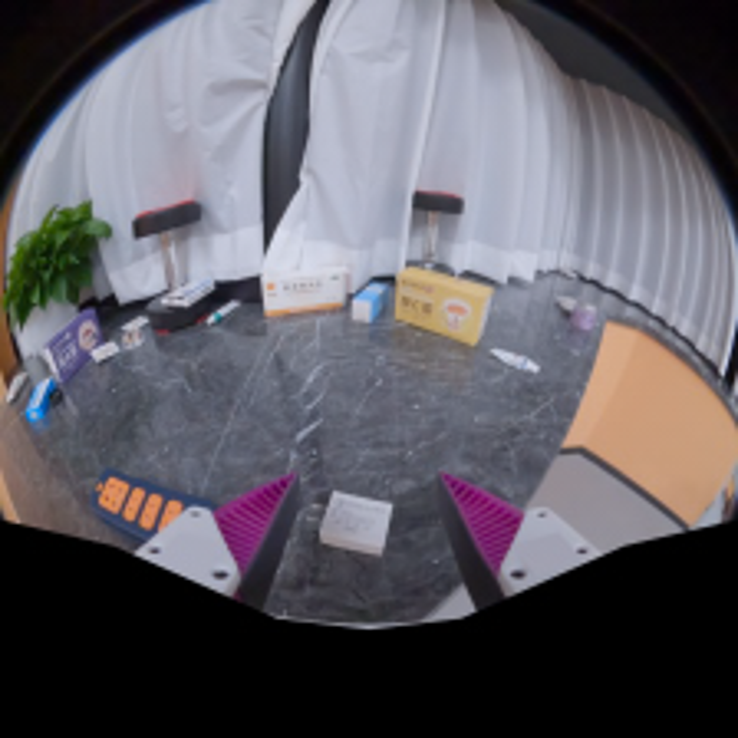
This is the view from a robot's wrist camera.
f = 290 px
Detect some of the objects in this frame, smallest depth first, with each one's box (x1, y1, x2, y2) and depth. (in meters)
- small white box: [320, 491, 392, 557]; 0.203 m
- white plastic packet: [491, 349, 540, 372]; 0.467 m
- small white box: [161, 280, 214, 306]; 0.506 m
- yellow box: [395, 267, 494, 346]; 0.508 m
- blue white box: [353, 283, 389, 323]; 0.545 m
- small white box: [264, 267, 349, 316]; 0.557 m

